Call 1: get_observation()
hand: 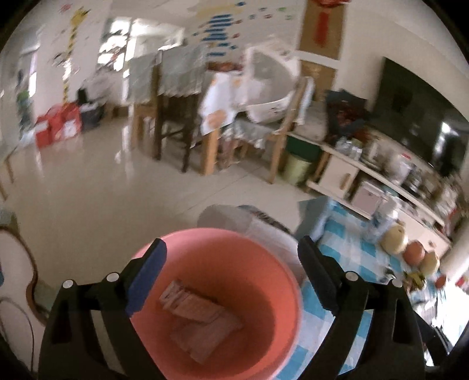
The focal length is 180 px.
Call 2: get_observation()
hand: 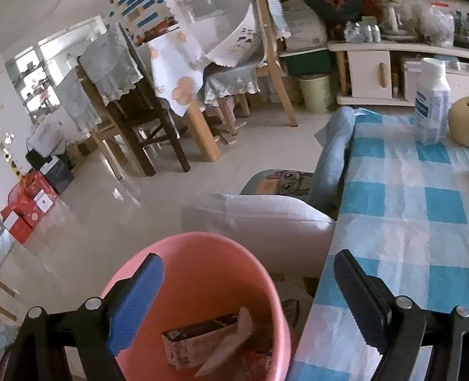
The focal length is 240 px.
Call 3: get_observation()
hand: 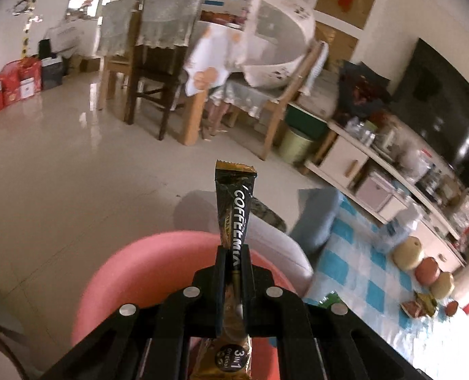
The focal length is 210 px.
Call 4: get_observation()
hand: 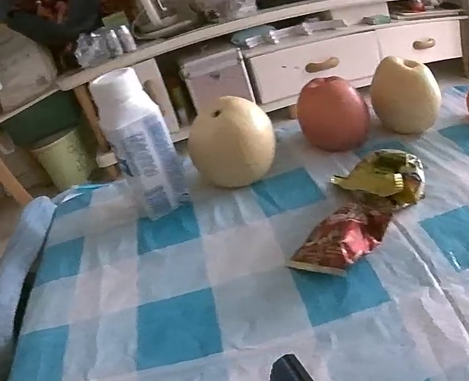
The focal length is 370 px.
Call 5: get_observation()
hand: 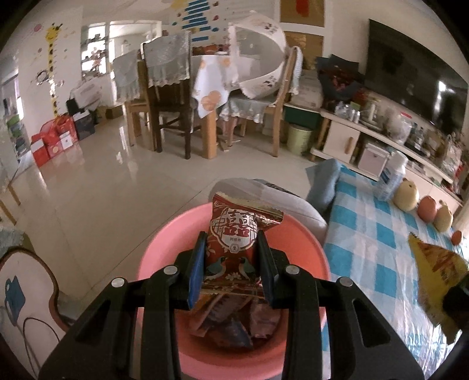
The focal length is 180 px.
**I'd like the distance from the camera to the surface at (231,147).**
about 151 centimetres

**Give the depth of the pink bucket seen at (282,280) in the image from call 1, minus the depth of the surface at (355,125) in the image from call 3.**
-89 centimetres

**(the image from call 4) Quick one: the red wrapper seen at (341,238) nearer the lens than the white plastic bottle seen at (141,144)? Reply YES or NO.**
YES

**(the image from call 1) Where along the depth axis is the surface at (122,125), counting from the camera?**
about 221 centimetres

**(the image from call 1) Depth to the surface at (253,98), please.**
about 104 centimetres

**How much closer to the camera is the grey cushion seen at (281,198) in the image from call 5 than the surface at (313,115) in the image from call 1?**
98 centimetres

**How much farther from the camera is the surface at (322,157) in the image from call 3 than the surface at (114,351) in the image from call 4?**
112 centimetres

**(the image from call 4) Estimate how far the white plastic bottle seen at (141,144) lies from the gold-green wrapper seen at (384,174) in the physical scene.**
about 19 centimetres

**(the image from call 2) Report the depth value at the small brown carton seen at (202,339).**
about 27 centimetres

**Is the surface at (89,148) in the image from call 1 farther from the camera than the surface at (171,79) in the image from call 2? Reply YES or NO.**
YES

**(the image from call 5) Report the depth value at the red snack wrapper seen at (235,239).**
about 10 centimetres

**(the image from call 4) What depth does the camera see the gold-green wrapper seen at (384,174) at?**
about 25 centimetres

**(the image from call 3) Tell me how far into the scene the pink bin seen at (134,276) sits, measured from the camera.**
about 19 centimetres

